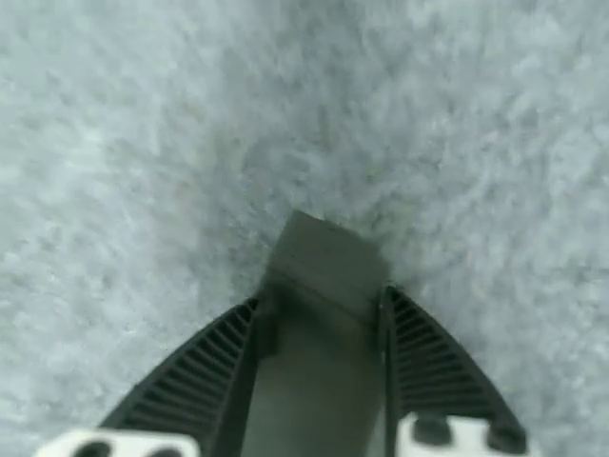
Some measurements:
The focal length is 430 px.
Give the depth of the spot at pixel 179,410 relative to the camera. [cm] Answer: 8.4
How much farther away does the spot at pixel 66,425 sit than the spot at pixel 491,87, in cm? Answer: 2.0
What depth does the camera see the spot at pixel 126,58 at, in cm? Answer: 14.2
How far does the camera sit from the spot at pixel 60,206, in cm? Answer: 14.6
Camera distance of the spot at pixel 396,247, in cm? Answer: 13.4
